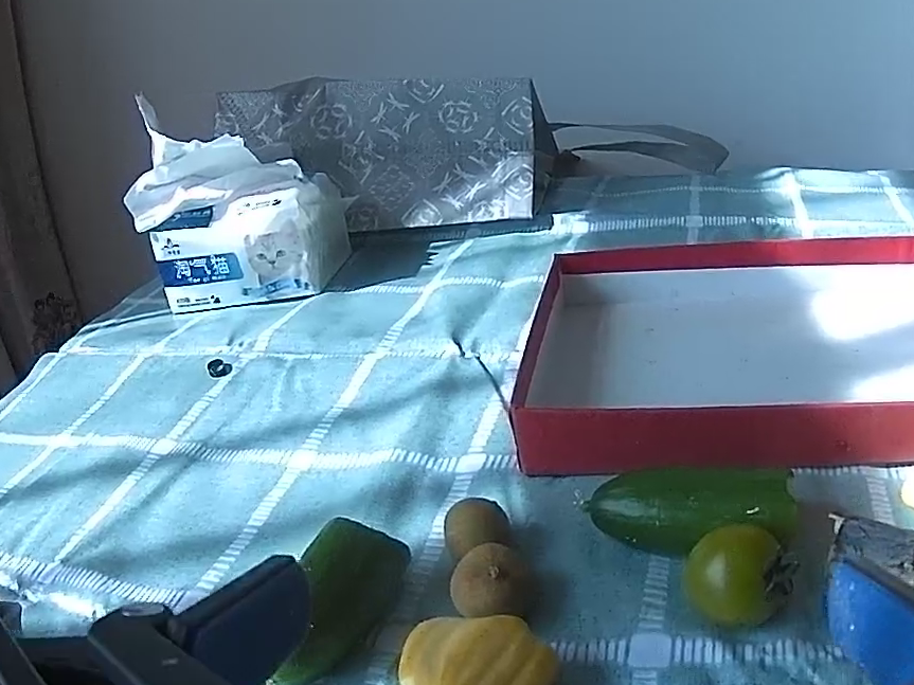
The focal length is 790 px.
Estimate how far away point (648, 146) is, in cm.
73.3
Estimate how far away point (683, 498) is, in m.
0.28
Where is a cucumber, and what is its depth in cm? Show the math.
Position in the image: (657, 508)
Edge pixels: (586, 511), (796, 511)
Size in the image = 796 - 586 = 210 px
Real size ≈ 7.7 cm
Depth = focal length × real size / size in the image = 790 × 7.7 / 210 = 29.0 cm
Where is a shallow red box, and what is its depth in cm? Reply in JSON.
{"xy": [781, 350], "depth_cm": 40.9}
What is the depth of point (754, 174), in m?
0.72
